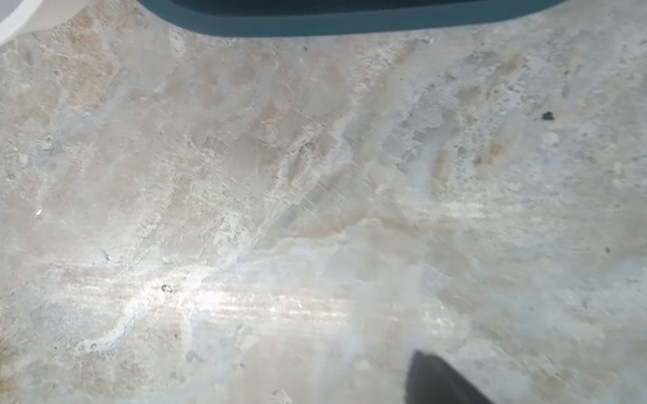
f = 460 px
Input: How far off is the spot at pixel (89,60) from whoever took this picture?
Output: 7.6 inches.
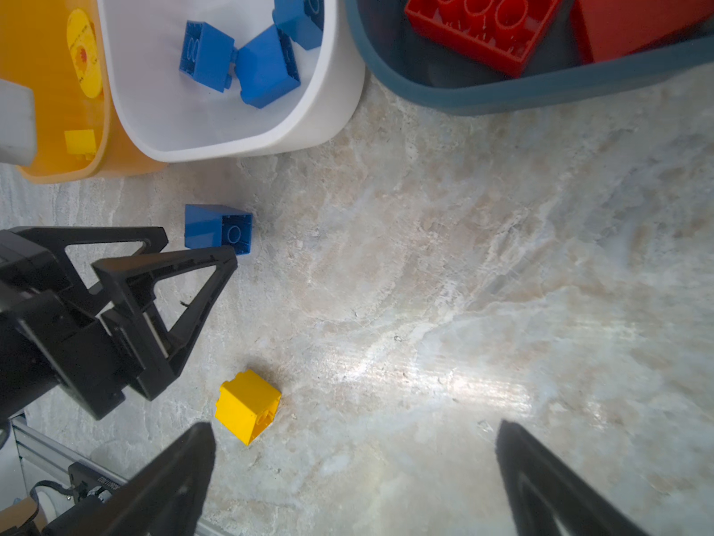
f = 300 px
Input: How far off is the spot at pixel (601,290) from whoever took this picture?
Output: 6.2 inches.
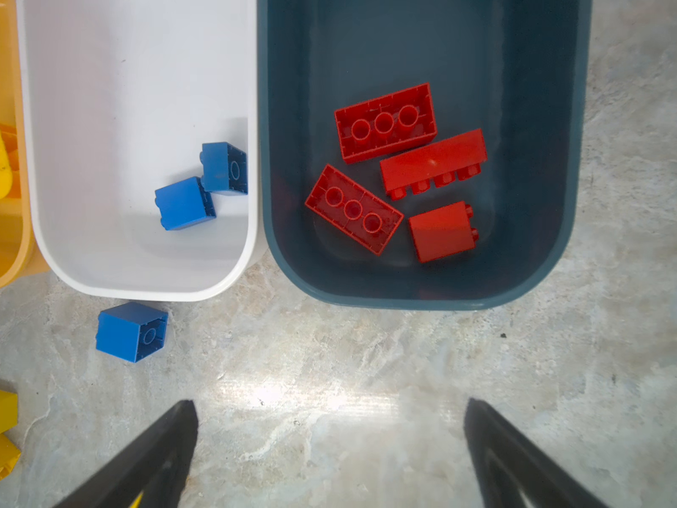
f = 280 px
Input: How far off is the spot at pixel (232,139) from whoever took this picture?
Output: 9.1 inches.
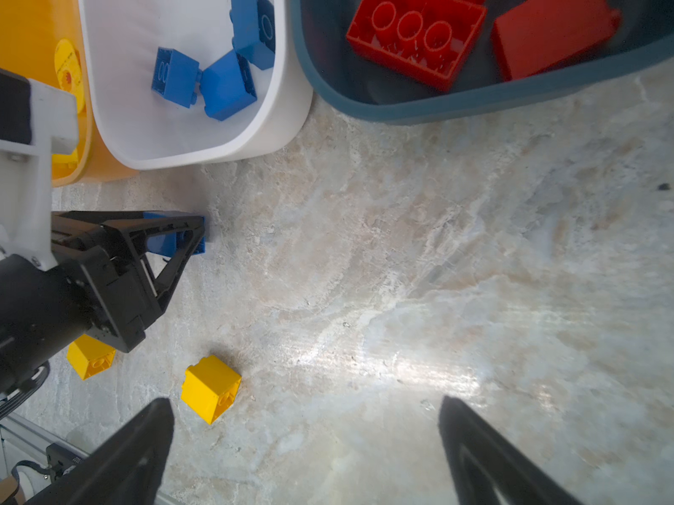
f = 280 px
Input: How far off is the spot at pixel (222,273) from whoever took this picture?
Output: 9.9 inches.
